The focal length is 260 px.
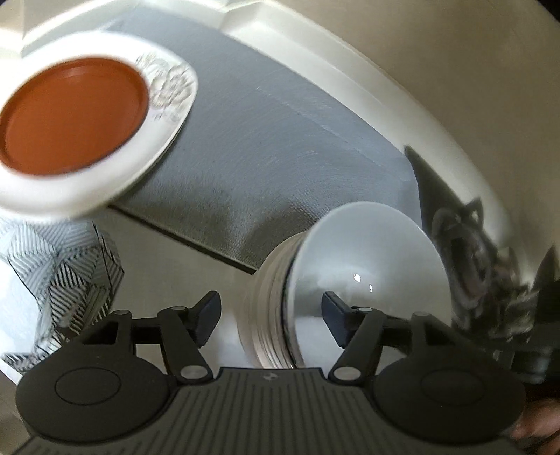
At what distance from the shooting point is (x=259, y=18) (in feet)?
1.14

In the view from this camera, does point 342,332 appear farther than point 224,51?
No

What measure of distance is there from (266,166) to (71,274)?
18.9 centimetres

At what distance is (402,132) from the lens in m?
0.41

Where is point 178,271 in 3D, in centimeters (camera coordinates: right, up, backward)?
(-6.6, -2.3, -17.4)

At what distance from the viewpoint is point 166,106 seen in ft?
0.61

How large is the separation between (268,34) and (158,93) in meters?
0.29

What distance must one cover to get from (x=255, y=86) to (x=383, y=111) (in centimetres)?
26.3

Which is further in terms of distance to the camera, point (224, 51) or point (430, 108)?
point (430, 108)

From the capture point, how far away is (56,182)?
134 millimetres

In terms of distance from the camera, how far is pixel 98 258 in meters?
0.15

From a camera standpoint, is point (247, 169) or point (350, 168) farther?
point (350, 168)

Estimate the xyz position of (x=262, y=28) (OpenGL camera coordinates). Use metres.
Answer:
(-0.019, 0.372, -0.356)

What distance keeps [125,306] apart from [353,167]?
0.27 metres

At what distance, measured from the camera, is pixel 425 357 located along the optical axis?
0.201ft

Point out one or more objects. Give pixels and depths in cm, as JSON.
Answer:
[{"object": "brown plate", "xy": [70, 116], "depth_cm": 15.2}, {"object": "white floral plate", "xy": [167, 91], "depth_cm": 19.1}, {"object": "striped patterned cloth", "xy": [62, 279], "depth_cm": 13.1}, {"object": "white top bowl", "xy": [364, 258], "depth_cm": 18.0}]

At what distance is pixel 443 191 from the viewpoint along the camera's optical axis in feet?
1.31

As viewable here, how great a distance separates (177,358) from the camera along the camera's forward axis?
66 millimetres
